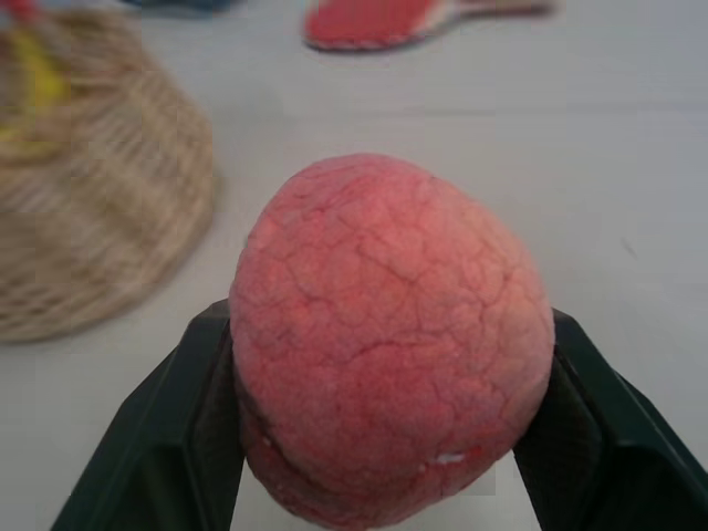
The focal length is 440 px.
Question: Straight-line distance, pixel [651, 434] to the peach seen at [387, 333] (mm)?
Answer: 38 millimeters

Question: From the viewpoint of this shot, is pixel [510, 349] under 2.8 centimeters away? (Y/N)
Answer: N

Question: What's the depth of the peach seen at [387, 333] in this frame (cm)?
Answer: 5.9 centimeters

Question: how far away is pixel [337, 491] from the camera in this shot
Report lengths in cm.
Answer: 6.3 centimeters

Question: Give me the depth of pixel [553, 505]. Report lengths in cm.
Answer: 6.6 centimeters

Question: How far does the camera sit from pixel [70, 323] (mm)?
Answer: 228 millimeters

